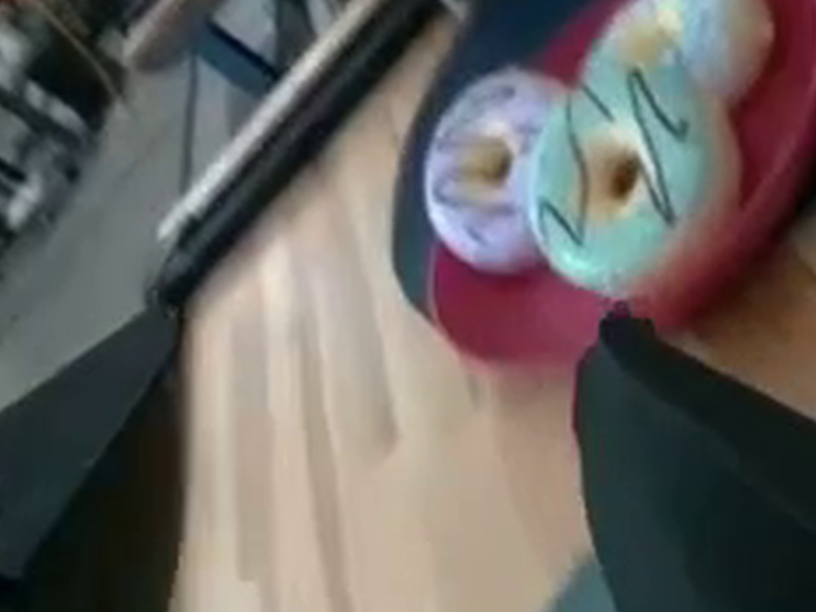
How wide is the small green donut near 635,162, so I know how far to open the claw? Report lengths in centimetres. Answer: About 8.0cm.
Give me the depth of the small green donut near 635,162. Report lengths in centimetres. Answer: About 40.4cm.
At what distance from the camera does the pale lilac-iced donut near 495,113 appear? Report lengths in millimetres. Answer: About 490mm.
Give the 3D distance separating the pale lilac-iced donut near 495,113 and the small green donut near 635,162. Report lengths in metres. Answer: About 0.095m.
